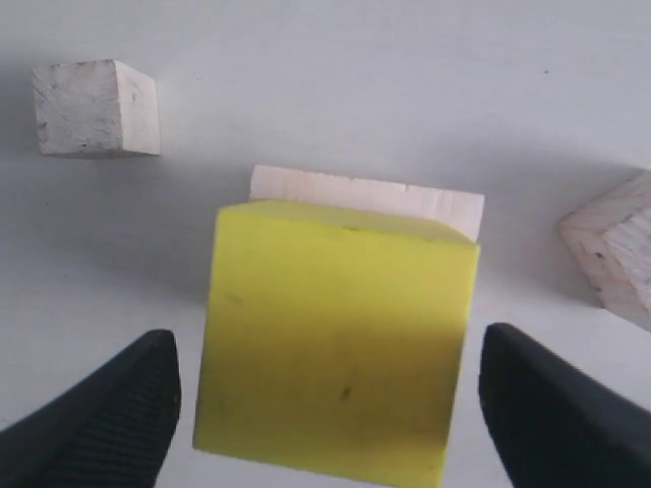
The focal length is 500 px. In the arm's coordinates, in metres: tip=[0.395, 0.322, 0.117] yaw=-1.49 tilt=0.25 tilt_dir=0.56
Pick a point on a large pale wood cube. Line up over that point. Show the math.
Large pale wood cube: pixel (96, 106)
Going straight down, the gripper lands at: (330, 366)
Offset right in the image ≈ -0.112 m
Offset up in the image ≈ 0.068 m
Image right, in the arm's axes = (cos(yaw), sin(yaw)) = (cos(-1.49), sin(-1.49)) = (0.081, -0.997)
Image up, in the arm's axes = (-sin(yaw), cos(yaw)) = (0.997, 0.081)
Move = offset right · image right + offset up · image up = -0.112 · (0.081, -0.997) + 0.068 · (0.997, 0.081) = (0.059, 0.117) m
New position = tip + move = (0.395, 0.322) + (0.059, 0.117) = (0.454, 0.439) m
Length of the move = √(0.059² + 0.117²) = 0.131 m
Lined up to begin with (within 0.02 m)? 0.131 ≥ 0.02, so no
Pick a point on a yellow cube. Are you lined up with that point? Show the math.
Yellow cube: pixel (338, 305)
Going straight down, the gripper lands at: (330, 366)
Offset right in the image ≈ 0.002 m
Offset up in the image ≈ 0.016 m
Image right, in the arm's axes = (cos(yaw), sin(yaw)) = (cos(-1.49), sin(-1.49)) = (0.081, -0.997)
Image up, in the arm's axes = (-sin(yaw), cos(yaw)) = (0.997, 0.081)
Move = offset right · image right + offset up · image up = 0.002 · (0.081, -0.997) + 0.016 · (0.997, 0.081) = (0.016, -0.001) m
New position = tip + move = (0.395, 0.322) + (0.016, -0.001) = (0.411, 0.321) m
Length of the move = √(0.016² + (-0.001)²) = 0.016 m
Lined up (within 0.02 m)? 0.016 < 0.02, so yes
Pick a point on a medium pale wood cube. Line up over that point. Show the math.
Medium pale wood cube: pixel (455, 208)
Going straight down, the gripper lands at: (330, 366)
Offset right in the image ≈ 0.036 m
Offset up in the image ≈ 0.033 m
Image right, in the arm's axes = (cos(yaw), sin(yaw)) = (cos(-1.49), sin(-1.49)) = (0.081, -0.997)
Image up, in the arm's axes = (-sin(yaw), cos(yaw)) = (0.997, 0.081)
Move = offset right · image right + offset up · image up = 0.036 · (0.081, -0.997) + 0.033 · (0.997, 0.081) = (0.036, -0.033) m
New position = tip + move = (0.395, 0.322) + (0.036, -0.033) = (0.431, 0.289) m
Length of the move = √(0.036² + (-0.033)²) = 0.049 m
Lined up to begin with (within 0.02 m)? 0.049 ≥ 0.02, so no
